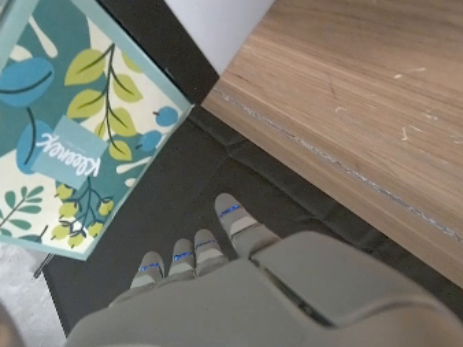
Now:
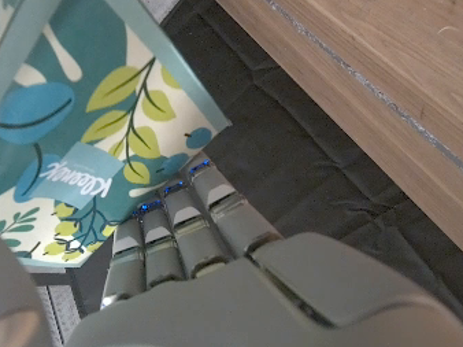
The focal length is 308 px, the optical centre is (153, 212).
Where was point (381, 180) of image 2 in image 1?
[359, 225]
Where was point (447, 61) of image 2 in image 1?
[351, 129]
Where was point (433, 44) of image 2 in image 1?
[337, 119]
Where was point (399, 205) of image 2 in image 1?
[381, 246]
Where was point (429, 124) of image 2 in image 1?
[367, 174]
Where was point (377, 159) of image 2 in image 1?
[349, 207]
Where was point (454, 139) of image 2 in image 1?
[388, 184]
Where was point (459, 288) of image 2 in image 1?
[461, 320]
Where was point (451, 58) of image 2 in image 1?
[352, 127]
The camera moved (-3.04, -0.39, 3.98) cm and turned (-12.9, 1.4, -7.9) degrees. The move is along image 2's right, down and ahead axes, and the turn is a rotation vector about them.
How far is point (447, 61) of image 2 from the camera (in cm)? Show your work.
Match in image 1: (351, 129)
Lens distortion: small, but non-square pixels can throw off triangulation
Depth ≈ 23.2 cm
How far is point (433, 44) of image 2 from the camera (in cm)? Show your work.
Match in image 1: (337, 119)
Lens distortion: small, but non-square pixels can throw off triangulation
Depth ≈ 23.2 cm
